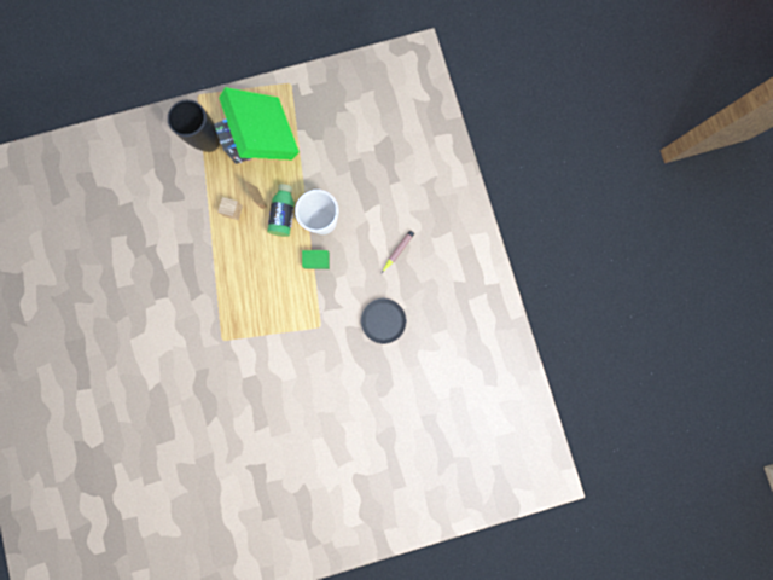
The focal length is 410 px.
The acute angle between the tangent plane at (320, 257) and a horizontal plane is 0 degrees.
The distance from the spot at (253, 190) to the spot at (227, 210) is 70 mm.
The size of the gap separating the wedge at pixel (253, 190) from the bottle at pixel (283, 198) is 20 mm.
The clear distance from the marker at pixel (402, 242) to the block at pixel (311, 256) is 113 mm.
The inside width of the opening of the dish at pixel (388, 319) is 96 mm.
